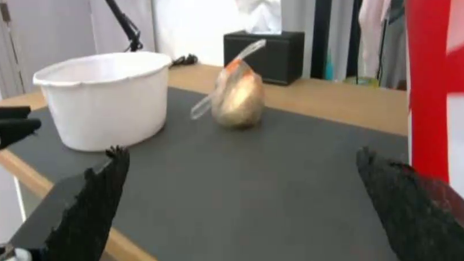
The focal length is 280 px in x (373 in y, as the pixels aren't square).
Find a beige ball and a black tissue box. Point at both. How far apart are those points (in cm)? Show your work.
Beige ball: pixel (238, 97), depth ≈ 50.5 cm
Black tissue box: pixel (270, 56), depth ≈ 75.0 cm
Offset across the image ≈ 15.8 cm
Depth offset = 75.0 - 50.5 = 24.5 cm
Distance = √(offset across the image² + depth offset²) = √(15.8² + 24.5²) = 29.2 cm
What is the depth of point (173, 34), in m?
1.103
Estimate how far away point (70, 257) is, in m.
0.083
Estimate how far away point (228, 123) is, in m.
0.516
